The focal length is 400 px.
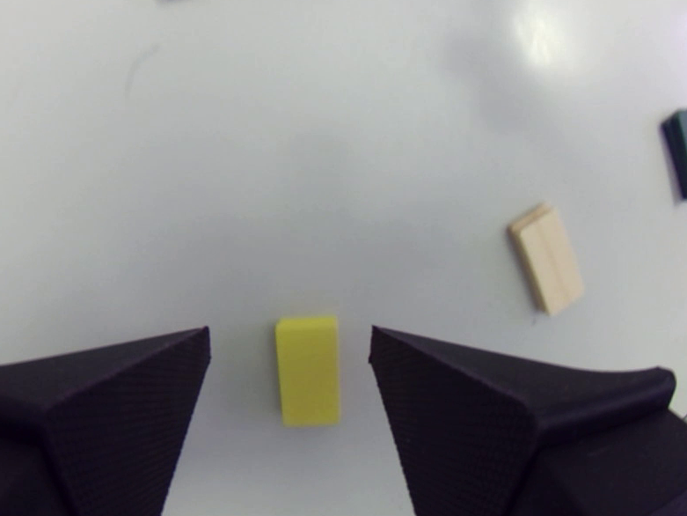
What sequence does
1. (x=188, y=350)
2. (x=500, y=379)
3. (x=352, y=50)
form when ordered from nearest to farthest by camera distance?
1. (x=500, y=379)
2. (x=188, y=350)
3. (x=352, y=50)

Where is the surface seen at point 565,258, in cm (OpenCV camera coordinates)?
(8.7, 0.1, 13.8)

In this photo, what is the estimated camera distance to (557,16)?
0.128 meters

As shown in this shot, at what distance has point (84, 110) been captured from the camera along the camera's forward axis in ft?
0.403

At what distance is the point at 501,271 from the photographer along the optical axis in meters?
0.146

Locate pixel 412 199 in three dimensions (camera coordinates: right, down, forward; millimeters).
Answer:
(25, -20, 138)

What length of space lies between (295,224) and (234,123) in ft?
0.136

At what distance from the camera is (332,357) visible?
0.137 metres

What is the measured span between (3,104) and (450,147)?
18.8 cm

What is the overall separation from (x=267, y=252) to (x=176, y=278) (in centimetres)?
3.6

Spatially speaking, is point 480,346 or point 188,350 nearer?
point 188,350

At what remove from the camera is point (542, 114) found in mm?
136

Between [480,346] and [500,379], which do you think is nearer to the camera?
[500,379]

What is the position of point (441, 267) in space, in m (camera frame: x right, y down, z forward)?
(0.036, 0.004, 0.144)

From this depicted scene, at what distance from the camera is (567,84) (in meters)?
0.134

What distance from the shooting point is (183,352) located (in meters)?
0.100

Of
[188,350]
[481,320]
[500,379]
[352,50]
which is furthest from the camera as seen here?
[481,320]

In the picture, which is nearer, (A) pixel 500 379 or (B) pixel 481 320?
(A) pixel 500 379

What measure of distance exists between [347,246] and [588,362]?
0.129 m

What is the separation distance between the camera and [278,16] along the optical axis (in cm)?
12.2

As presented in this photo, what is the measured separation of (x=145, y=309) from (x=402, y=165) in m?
0.110

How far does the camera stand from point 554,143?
0.138 m

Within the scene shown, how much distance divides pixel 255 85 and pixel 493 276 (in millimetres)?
111
